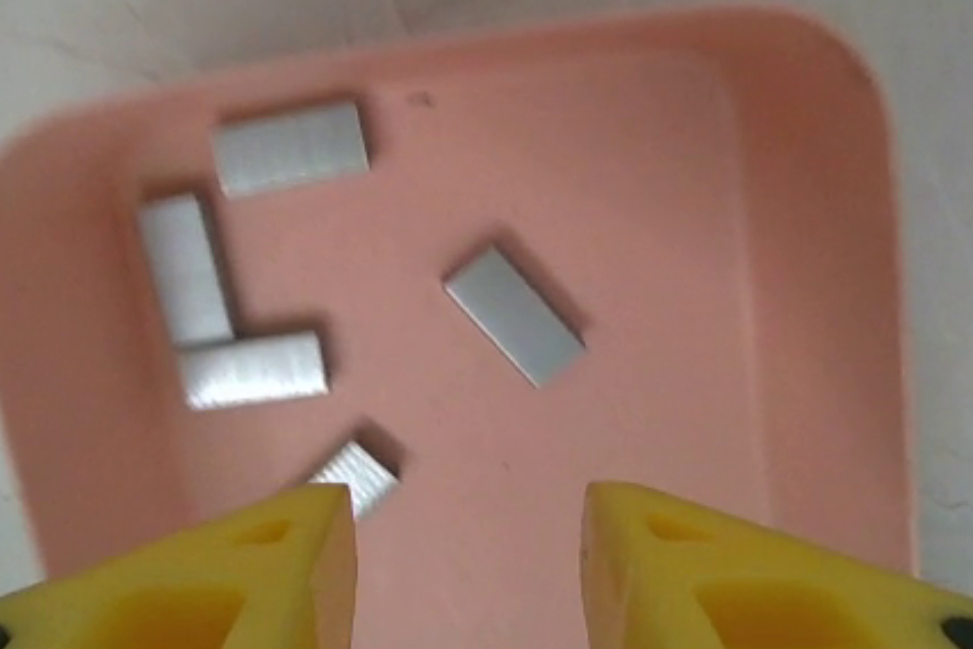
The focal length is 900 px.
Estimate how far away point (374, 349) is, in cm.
17.1
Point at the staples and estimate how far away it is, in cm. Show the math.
Position in the image: (290, 144)
Opposite edges: (219, 163), (361, 133)
Size in the image = √((361 - 219)² + (163 - 133)²) = 145 px
True size ≈ 2.6 cm
Distance = focal length × true size / size in the image = 900 × 2.6 / 145 = 16.1 cm
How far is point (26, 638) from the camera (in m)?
0.062
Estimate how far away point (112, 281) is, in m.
0.159
